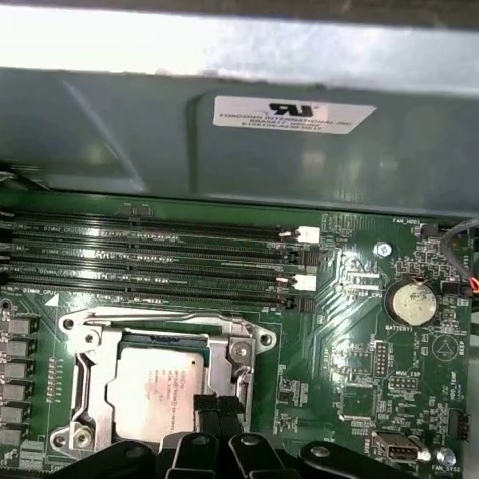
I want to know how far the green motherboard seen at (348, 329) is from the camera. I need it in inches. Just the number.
7.4

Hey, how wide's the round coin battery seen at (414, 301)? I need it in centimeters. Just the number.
2.2

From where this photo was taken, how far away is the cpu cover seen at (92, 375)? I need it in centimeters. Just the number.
18.3

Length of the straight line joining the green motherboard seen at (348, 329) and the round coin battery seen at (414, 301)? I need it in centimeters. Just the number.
3.2

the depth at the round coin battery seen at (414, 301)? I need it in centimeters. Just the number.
18.0

